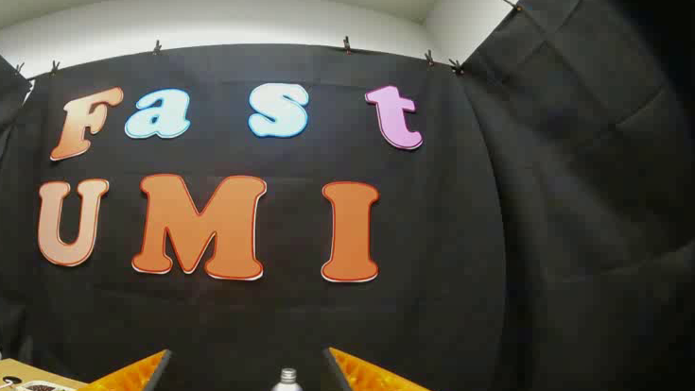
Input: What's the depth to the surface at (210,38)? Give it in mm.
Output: Approximately 1399 mm.
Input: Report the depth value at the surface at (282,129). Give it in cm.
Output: Roughly 98.0 cm from the viewpoint.
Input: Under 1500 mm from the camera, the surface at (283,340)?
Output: Yes
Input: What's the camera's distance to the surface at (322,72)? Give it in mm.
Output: Estimated at 1179 mm.
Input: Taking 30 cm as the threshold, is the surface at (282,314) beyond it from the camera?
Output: Yes
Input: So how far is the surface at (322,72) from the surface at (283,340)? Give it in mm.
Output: Looks like 1111 mm.
